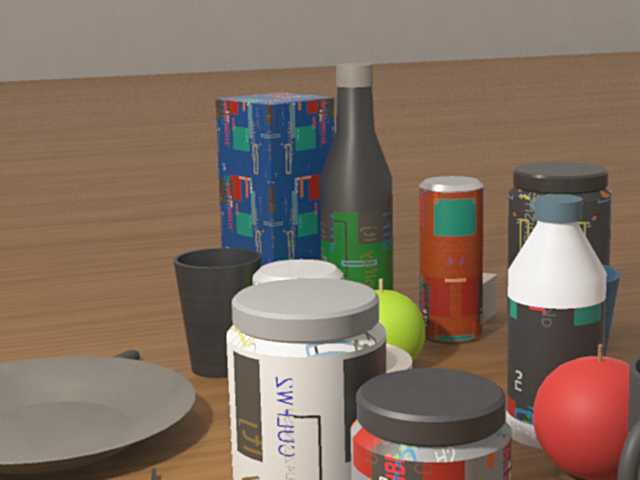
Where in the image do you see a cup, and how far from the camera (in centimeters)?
[211,302], 90.1 centimeters

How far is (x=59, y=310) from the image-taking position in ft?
3.68

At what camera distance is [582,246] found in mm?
757

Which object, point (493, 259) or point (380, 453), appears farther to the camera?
point (493, 259)

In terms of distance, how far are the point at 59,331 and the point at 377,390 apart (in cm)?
54.5

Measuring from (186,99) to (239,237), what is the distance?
2055 mm

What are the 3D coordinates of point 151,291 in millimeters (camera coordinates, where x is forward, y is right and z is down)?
(1181, -167, 51)

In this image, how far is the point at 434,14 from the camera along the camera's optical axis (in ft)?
13.43

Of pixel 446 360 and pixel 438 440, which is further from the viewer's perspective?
pixel 446 360

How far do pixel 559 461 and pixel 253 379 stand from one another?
0.22m

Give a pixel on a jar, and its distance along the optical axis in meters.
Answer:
[431,427], 0.538 meters

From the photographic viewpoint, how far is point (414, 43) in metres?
4.09

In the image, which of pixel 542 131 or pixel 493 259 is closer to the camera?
pixel 493 259

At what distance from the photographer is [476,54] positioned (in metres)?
4.17

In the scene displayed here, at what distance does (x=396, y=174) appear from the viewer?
183.1 cm

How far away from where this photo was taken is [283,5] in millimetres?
3921

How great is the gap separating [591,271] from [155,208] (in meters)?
0.94

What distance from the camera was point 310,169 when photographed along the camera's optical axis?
1.00m

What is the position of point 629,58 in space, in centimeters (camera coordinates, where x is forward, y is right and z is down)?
(404.1, 104.8, -61.4)
